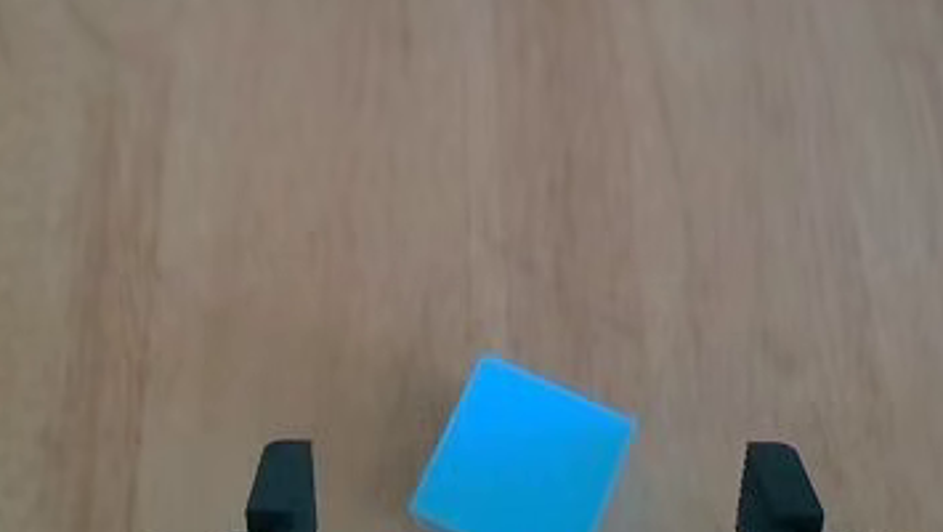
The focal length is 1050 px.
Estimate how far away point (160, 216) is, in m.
0.23
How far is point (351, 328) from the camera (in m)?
0.22
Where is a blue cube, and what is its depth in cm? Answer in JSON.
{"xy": [527, 461], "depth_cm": 17.9}
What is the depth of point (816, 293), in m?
0.22
